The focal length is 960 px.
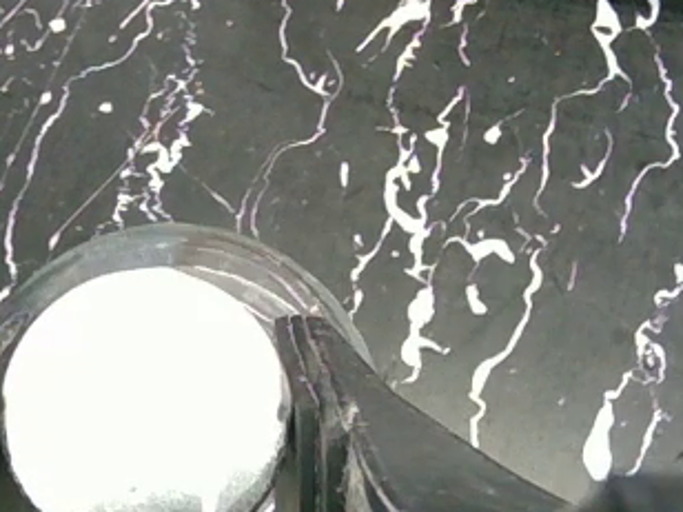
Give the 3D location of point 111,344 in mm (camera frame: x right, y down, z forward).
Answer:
(-26, 10, 109)

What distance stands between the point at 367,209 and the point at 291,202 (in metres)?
0.029

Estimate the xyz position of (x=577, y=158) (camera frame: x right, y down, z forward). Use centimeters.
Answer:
(8.8, -3.7, 37.8)

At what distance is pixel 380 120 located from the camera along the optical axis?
385mm

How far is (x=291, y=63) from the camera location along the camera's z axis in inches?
15.55

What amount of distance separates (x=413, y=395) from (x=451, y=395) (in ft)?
0.043

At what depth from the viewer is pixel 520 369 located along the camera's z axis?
1.146 ft

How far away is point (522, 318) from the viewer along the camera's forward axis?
1.168 feet

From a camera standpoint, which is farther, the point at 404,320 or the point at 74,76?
the point at 74,76

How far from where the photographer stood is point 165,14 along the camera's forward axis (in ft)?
1.325

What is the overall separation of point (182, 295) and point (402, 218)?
0.859 ft

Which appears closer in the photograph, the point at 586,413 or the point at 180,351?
the point at 180,351

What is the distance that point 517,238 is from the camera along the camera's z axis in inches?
14.45

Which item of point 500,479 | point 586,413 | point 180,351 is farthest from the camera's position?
point 586,413

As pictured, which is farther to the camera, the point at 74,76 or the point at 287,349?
the point at 74,76

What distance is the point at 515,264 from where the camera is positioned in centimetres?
36.3

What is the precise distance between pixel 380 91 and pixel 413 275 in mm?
79

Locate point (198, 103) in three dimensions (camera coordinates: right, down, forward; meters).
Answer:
(-0.059, -0.063, 0.388)

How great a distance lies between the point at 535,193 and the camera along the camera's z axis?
0.374m

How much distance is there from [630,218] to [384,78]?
10.8 cm

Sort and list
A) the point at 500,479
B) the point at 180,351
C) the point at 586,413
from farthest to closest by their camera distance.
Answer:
the point at 586,413, the point at 180,351, the point at 500,479

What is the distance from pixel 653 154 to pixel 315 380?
0.971 ft

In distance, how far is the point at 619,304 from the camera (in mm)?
358
